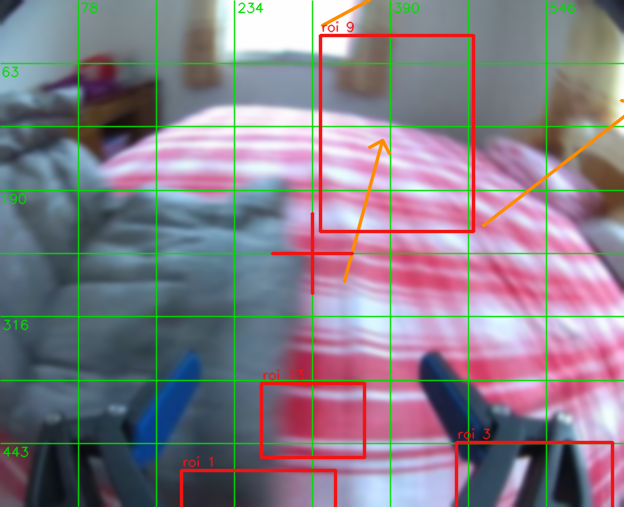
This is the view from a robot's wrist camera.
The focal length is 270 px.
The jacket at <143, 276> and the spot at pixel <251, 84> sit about 222.4 centimeters from each other.
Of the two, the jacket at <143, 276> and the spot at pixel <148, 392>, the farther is the jacket at <143, 276>.
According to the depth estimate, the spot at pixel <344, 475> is 12.4 centimeters from the camera.
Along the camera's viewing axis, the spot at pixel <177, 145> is 59.8 centimeters out.
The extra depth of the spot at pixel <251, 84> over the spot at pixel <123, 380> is 172.5 centimeters.
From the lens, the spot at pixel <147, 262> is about 21.6 centimeters away.
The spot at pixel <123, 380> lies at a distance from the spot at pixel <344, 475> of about 16.7 centimeters.
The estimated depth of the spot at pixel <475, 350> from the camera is 21.1 centimeters.
